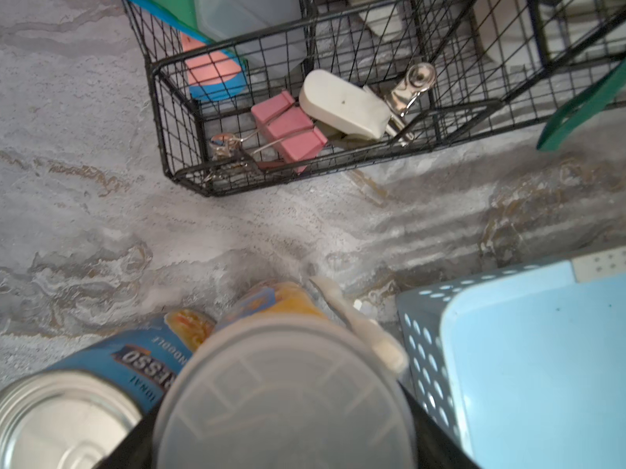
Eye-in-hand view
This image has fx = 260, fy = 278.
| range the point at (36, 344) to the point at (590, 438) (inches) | 17 |
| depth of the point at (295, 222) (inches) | 8 |
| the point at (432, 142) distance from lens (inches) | 8 |
